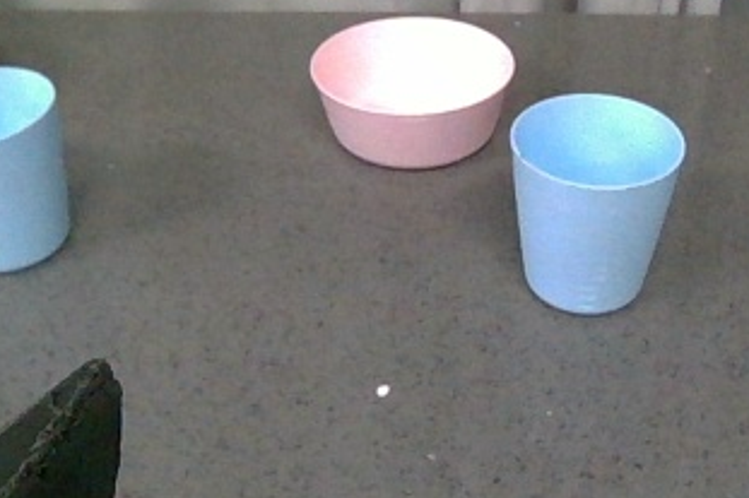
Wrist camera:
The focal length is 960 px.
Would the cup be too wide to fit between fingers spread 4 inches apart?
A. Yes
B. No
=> B
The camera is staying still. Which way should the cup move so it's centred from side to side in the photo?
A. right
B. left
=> B
